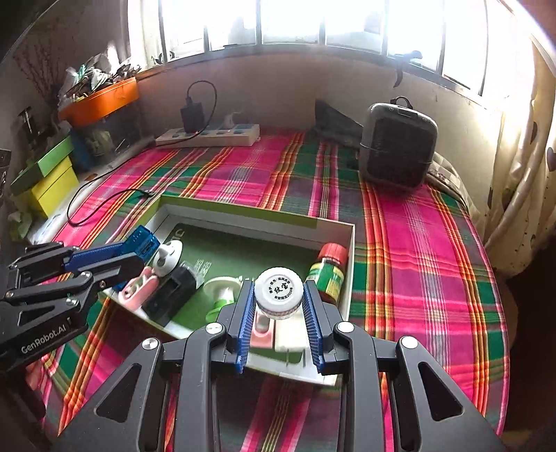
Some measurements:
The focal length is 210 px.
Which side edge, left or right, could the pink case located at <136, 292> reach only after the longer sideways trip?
right

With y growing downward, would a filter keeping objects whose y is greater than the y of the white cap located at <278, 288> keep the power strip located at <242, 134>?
no

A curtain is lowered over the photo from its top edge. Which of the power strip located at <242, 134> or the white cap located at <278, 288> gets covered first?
the power strip

